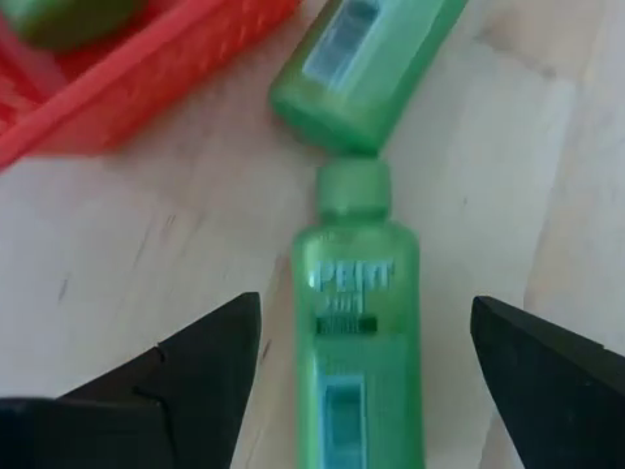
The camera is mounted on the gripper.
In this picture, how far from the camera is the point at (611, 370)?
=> 6.5 cm.
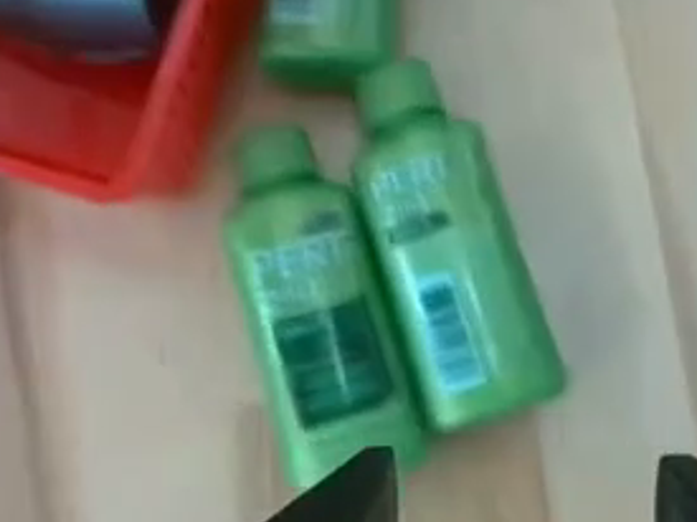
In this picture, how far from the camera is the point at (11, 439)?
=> 24.6 cm.
